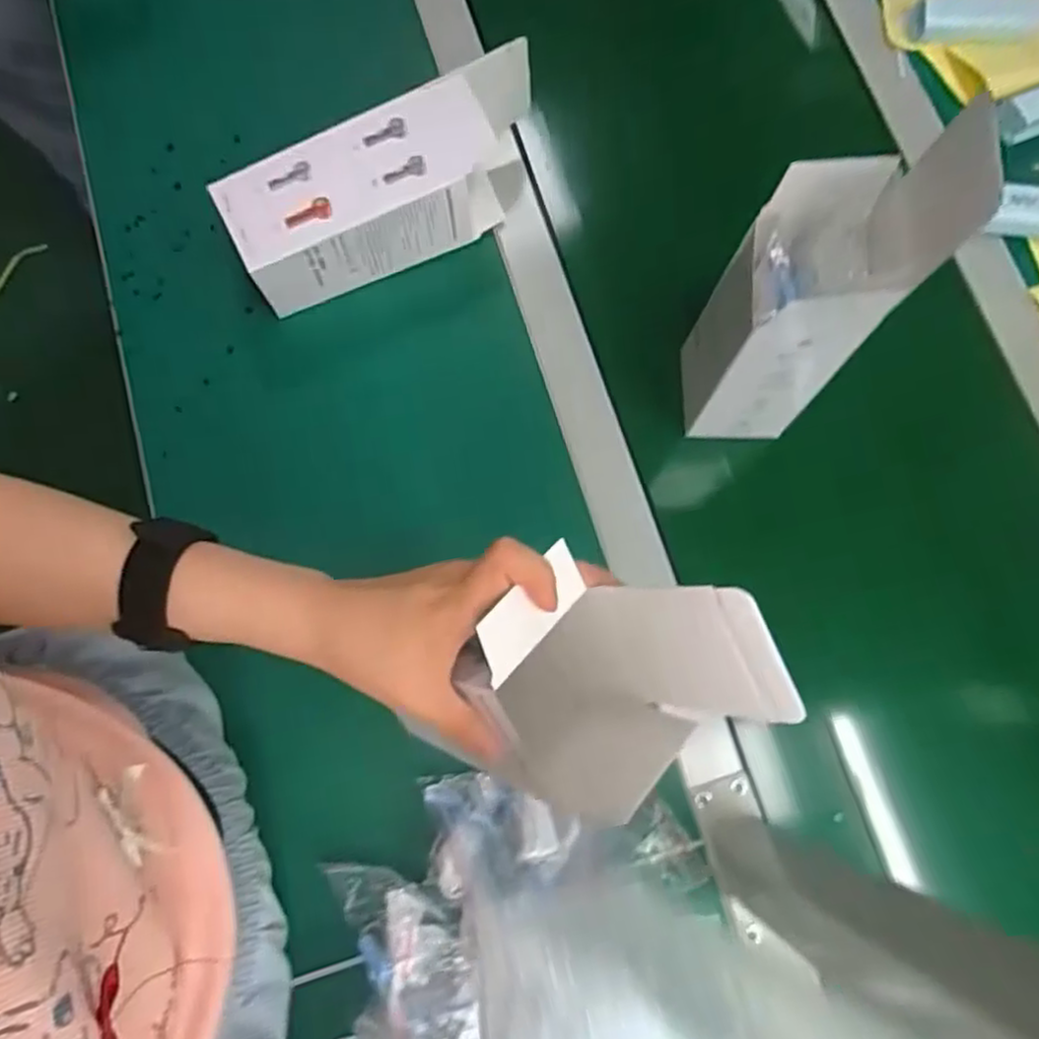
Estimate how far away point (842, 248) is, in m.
0.399
